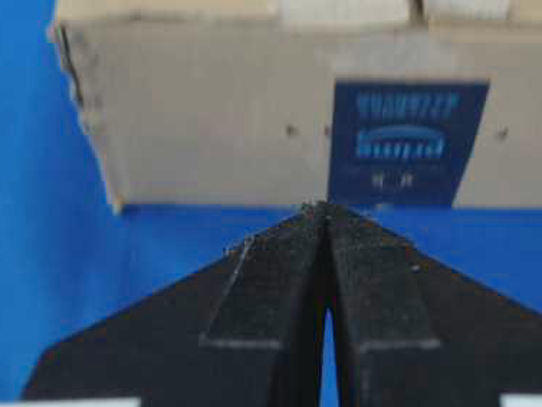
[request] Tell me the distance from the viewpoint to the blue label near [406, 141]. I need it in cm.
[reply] 31.0 centimeters
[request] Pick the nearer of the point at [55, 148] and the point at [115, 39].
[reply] the point at [115, 39]
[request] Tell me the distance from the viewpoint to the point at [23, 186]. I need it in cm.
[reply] 35.9 centimeters
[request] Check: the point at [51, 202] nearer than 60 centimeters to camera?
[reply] yes
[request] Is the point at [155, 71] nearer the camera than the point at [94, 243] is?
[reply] yes
